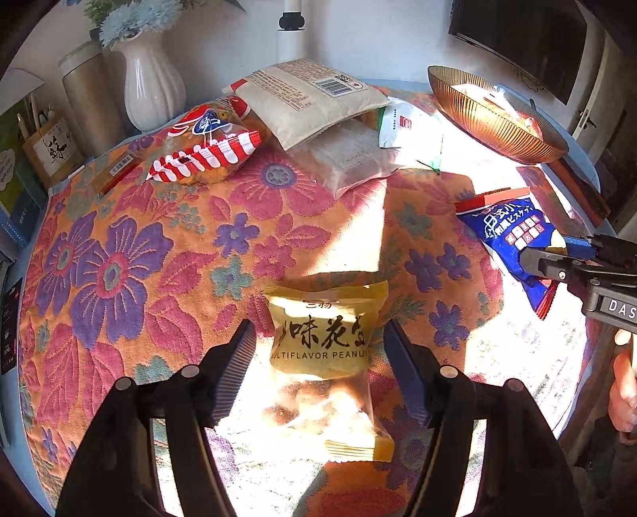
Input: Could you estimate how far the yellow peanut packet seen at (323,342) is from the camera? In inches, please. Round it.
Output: 4
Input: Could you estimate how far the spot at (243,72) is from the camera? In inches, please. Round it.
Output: 13
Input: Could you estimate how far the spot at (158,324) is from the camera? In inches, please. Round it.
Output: 5
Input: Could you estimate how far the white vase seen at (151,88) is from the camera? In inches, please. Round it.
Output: 8
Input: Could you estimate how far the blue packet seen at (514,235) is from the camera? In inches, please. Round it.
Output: 5
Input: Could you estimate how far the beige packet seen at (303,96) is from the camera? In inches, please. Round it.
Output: 6
